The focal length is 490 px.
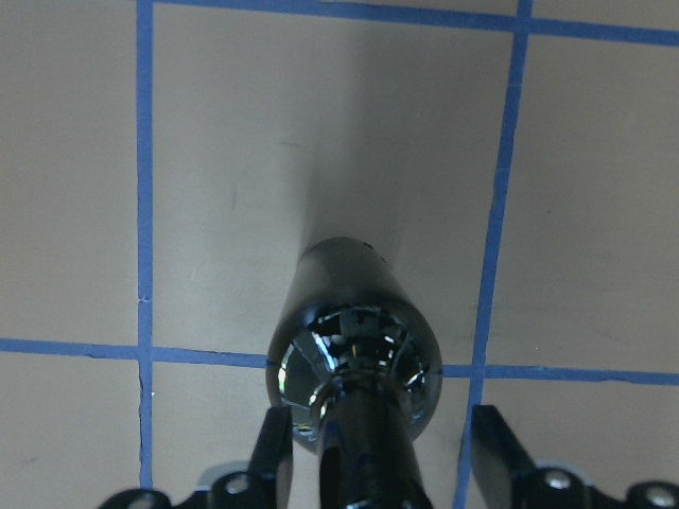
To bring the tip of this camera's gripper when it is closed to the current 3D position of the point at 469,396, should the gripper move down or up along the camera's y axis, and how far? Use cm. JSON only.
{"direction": "down", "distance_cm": 4.9}

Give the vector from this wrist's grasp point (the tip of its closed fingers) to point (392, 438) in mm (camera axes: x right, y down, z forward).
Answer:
(1, -8, -26)

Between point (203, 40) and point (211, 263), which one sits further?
point (211, 263)

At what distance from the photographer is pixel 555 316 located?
0.359 meters

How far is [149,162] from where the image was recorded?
325 millimetres

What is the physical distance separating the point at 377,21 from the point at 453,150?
0.315 feet

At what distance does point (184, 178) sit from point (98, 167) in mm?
56

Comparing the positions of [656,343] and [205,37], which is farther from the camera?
[656,343]

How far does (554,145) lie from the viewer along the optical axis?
0.334 m

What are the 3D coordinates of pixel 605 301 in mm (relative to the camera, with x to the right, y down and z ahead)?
(191, 35, 358)

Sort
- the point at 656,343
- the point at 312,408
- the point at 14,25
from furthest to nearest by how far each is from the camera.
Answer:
the point at 656,343
the point at 14,25
the point at 312,408

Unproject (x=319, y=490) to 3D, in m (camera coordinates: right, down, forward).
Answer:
(-0.006, 0.062, 0.128)

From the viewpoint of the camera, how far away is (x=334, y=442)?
0.453 feet

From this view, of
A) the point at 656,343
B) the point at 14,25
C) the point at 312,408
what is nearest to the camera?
the point at 312,408

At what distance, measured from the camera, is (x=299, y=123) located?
324mm

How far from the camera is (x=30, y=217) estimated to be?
1.081 feet

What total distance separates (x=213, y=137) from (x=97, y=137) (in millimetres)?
76

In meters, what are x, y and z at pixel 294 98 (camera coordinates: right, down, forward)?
(-0.033, -0.102, 0.321)

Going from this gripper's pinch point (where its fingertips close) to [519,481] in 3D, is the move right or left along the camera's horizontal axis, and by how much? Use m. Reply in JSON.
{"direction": "right", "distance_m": 0.029}

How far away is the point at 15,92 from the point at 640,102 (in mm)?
411

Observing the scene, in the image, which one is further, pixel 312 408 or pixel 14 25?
pixel 14 25

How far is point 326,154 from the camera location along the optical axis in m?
0.329

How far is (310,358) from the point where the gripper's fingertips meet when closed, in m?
0.038

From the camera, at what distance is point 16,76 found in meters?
0.311

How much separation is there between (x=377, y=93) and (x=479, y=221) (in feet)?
0.365

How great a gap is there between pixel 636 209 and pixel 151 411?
378 mm

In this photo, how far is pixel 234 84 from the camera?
1.042ft
